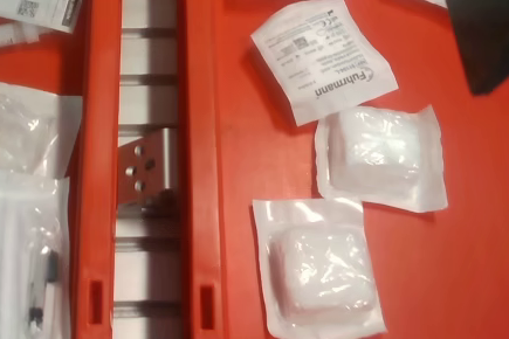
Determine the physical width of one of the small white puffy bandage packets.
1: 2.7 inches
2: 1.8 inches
1
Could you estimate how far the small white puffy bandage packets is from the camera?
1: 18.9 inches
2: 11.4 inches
1
